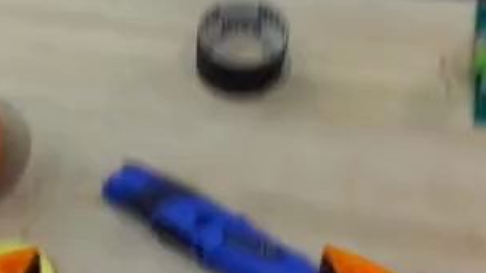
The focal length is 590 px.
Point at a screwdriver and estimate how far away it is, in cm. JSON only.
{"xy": [217, 239], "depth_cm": 45.1}
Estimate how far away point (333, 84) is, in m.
0.567
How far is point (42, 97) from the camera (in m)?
0.571
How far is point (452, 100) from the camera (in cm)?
55.4
